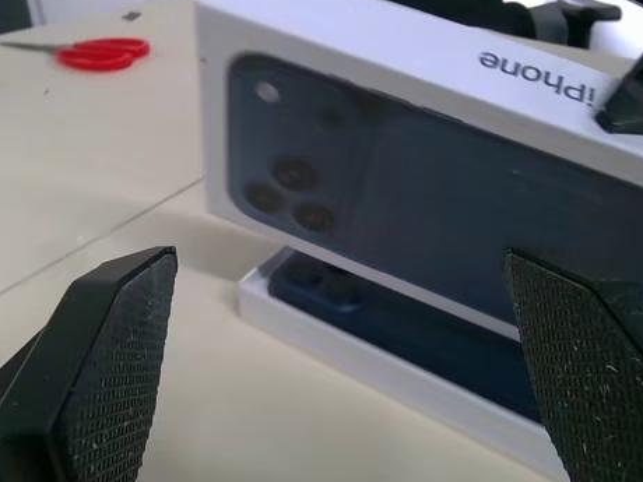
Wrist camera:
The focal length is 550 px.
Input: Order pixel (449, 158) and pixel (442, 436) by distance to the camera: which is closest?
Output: pixel (449, 158)
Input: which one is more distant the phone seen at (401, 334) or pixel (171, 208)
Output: pixel (171, 208)
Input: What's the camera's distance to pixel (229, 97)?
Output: 16.4 centimetres
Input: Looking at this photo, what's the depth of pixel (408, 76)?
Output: 13.7 centimetres
